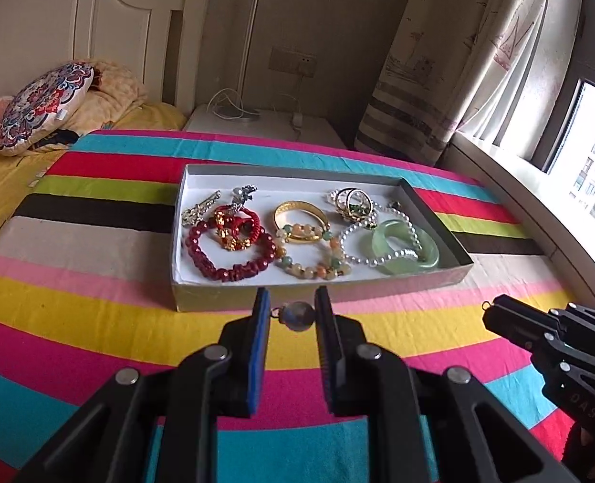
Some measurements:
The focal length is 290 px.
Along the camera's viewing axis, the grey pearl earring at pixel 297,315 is 12.0 centimeters out.
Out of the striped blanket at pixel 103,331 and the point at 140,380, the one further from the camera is the striped blanket at pixel 103,331.
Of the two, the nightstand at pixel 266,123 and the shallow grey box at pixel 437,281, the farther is the nightstand.
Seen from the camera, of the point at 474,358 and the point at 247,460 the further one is the point at 474,358.
